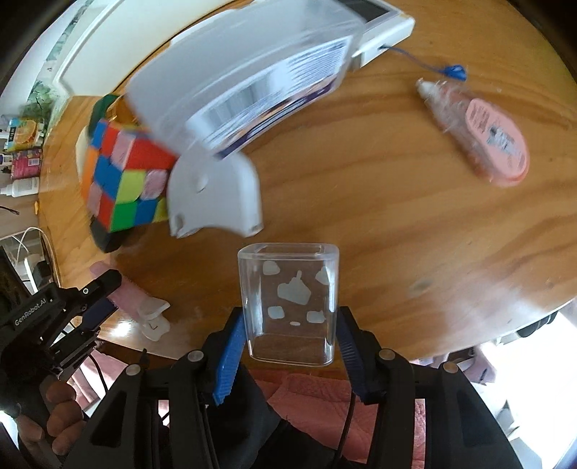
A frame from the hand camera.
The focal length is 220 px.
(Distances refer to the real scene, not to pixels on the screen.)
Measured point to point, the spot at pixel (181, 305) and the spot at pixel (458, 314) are 24 centimetres apart.
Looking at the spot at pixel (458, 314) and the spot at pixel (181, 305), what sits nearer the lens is the spot at pixel (458, 314).
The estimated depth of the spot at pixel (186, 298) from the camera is 18 centimetres.
